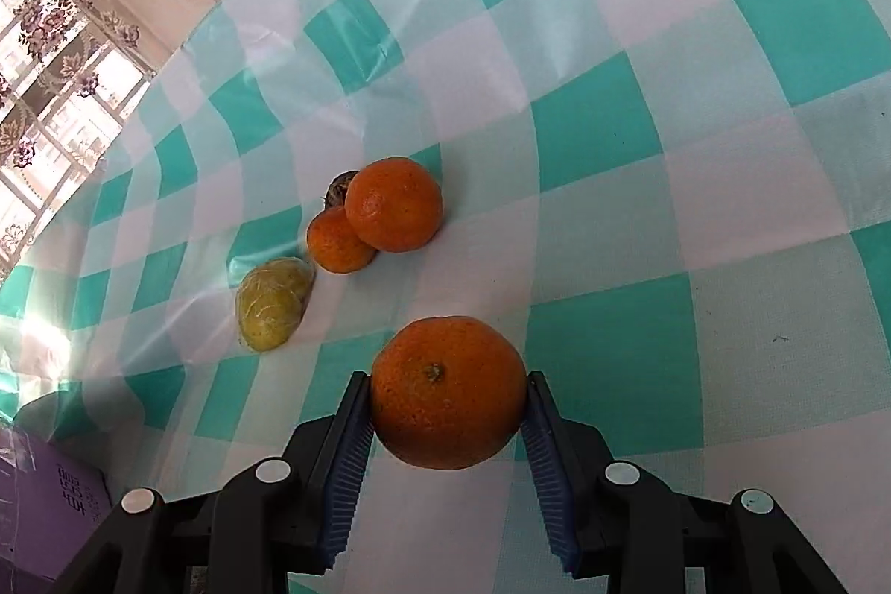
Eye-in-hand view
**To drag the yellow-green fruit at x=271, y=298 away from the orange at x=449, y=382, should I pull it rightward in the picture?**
no

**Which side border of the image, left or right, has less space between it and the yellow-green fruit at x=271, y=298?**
left

